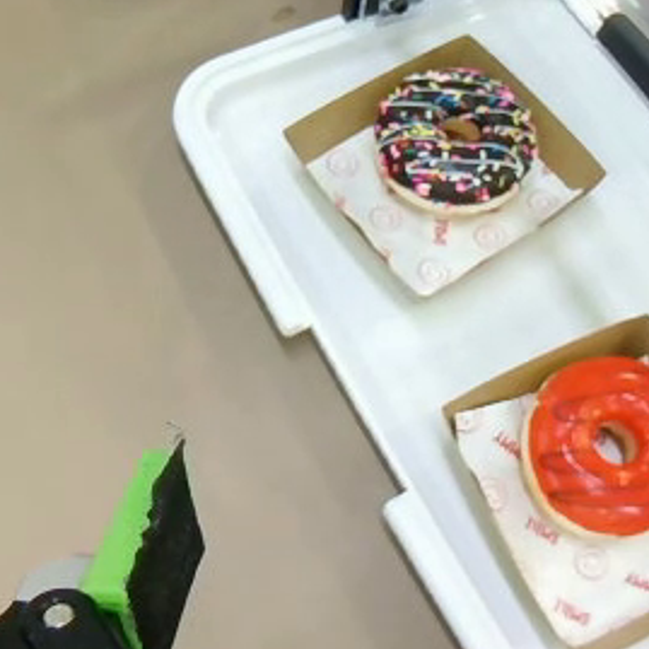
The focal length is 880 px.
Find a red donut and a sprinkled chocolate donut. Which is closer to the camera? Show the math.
Red donut: at (609, 399), depth: about 42.0 cm
Sprinkled chocolate donut: at (452, 129), depth: about 49.5 cm
Compare the depths: 42.0 < 49.5
Answer: red donut
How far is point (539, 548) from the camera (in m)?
0.411
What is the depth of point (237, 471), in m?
0.423
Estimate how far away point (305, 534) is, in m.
0.411
